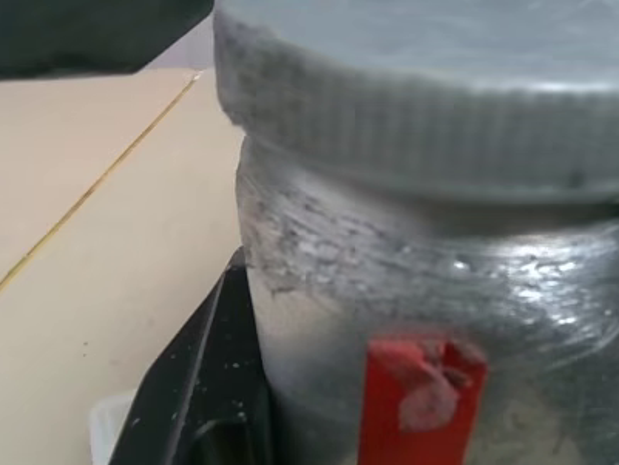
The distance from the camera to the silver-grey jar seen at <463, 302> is 5.2 cm.
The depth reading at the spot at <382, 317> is 5.4 cm.
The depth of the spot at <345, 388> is 5.7 cm.
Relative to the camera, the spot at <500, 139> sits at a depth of 4.8 cm.
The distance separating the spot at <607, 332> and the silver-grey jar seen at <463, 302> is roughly 1.4 cm.
